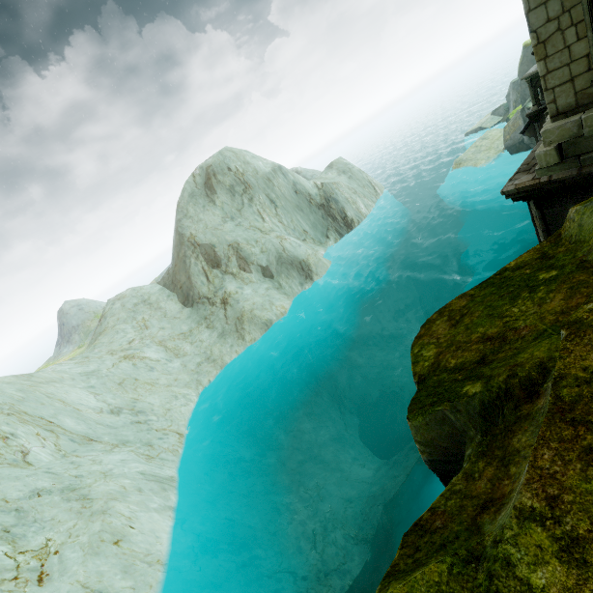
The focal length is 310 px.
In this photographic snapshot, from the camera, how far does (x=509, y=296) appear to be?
548 centimetres

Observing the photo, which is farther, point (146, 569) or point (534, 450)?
point (146, 569)

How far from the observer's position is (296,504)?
1545cm

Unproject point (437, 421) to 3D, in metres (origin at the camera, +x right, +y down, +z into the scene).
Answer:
(1.88, 1.66, 4.13)

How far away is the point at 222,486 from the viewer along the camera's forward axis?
15.5m

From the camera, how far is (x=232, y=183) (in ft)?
97.6

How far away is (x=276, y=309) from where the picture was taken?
23.9 metres

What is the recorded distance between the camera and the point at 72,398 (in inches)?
644

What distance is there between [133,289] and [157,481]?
18.8 meters

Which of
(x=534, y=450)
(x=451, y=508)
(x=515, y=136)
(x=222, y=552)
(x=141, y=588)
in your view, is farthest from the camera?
(x=515, y=136)

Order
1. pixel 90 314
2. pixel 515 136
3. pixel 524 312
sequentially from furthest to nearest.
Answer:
pixel 90 314 → pixel 515 136 → pixel 524 312

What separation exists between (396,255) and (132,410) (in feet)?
89.7

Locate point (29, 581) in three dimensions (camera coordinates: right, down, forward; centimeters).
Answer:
(-815, 869, 949)

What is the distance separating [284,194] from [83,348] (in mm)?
34675

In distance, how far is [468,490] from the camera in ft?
11.3

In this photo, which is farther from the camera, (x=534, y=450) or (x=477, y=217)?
(x=477, y=217)

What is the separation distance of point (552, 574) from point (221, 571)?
46.3 ft

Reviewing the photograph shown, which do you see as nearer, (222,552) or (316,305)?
(222,552)

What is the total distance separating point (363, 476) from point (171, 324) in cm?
1802

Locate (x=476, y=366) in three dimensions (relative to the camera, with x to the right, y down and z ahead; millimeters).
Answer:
(2596, 1003, 4466)

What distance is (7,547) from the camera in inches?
391

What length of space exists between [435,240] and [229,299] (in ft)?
81.6

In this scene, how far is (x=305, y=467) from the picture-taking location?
1743cm
